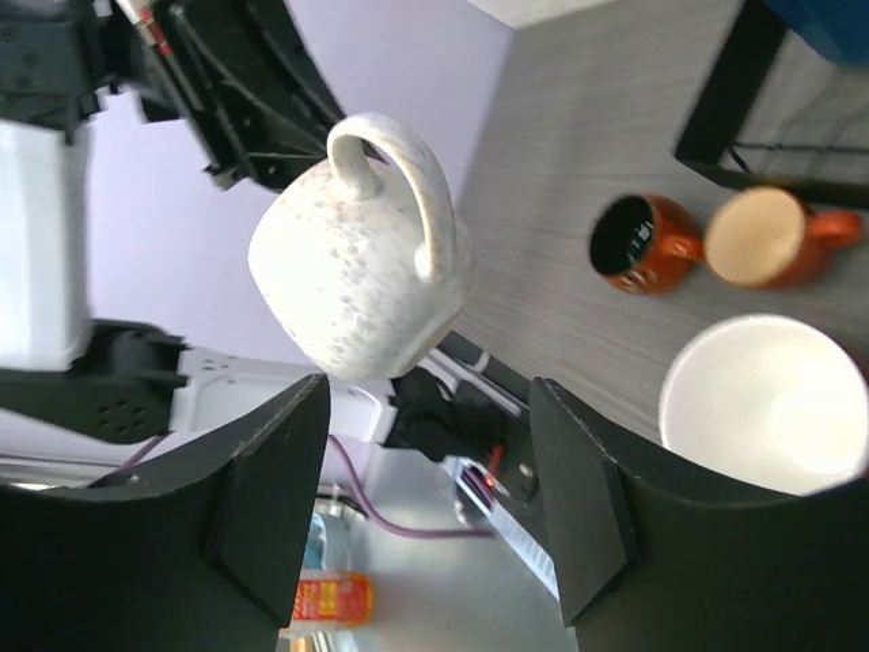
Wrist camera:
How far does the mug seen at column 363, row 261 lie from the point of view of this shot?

0.213 m

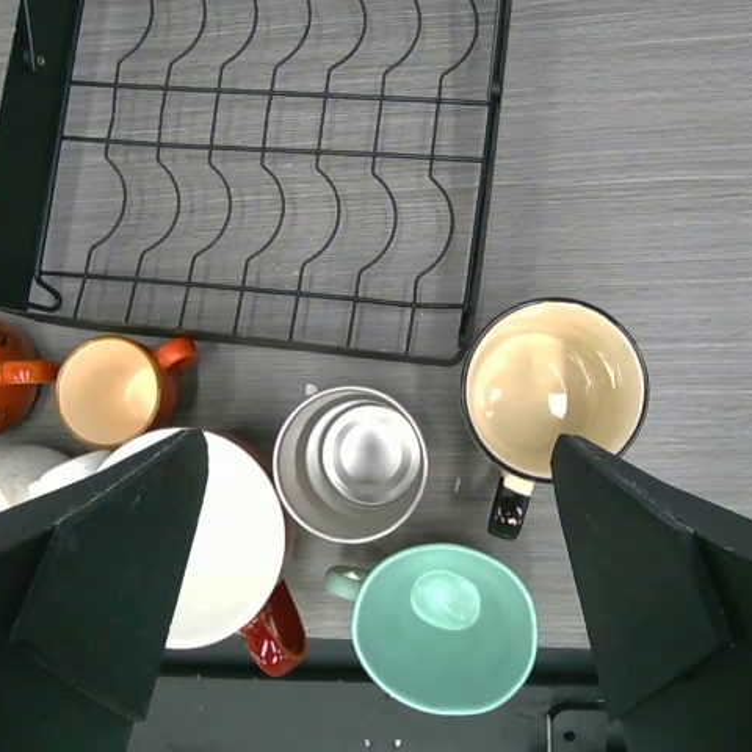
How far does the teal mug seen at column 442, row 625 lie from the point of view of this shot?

0.366 m

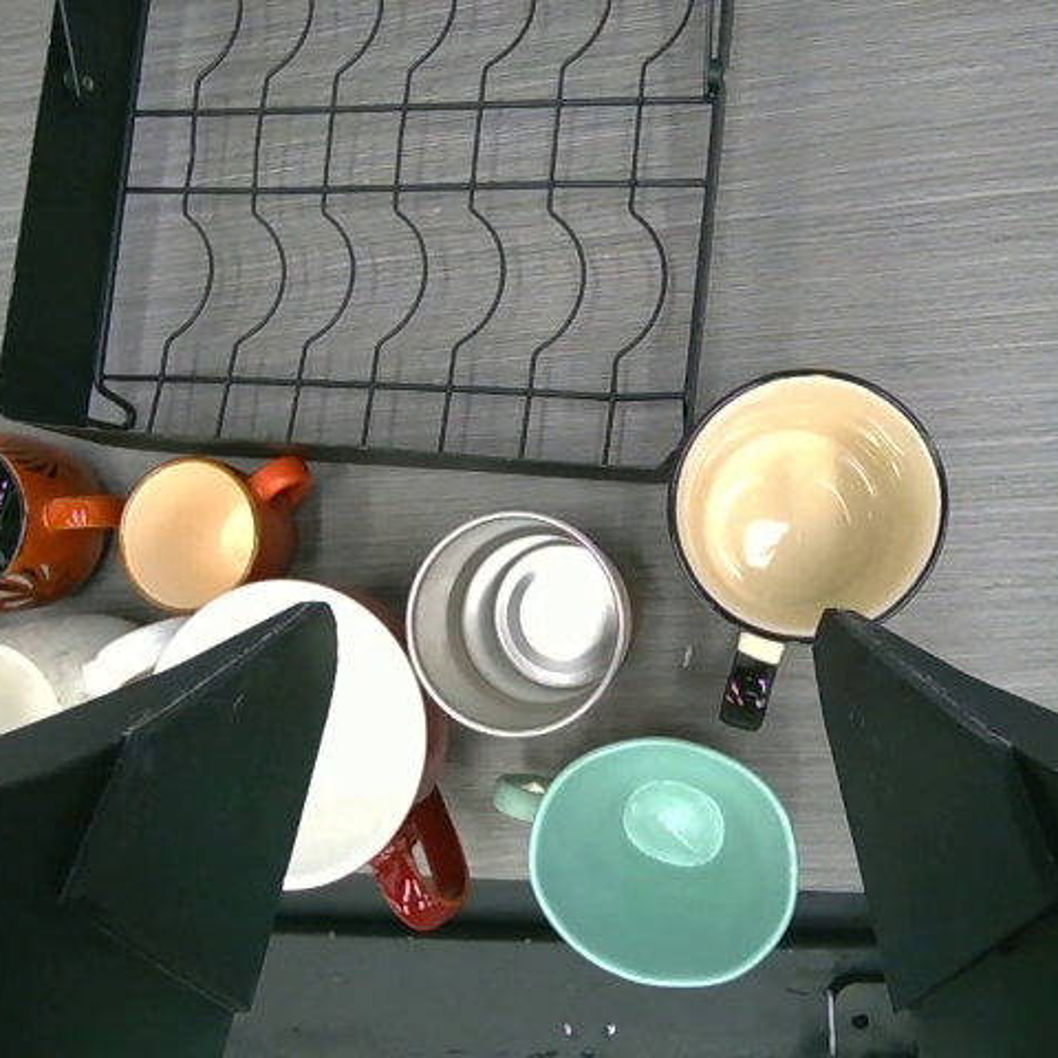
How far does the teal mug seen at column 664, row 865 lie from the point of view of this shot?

0.353 m

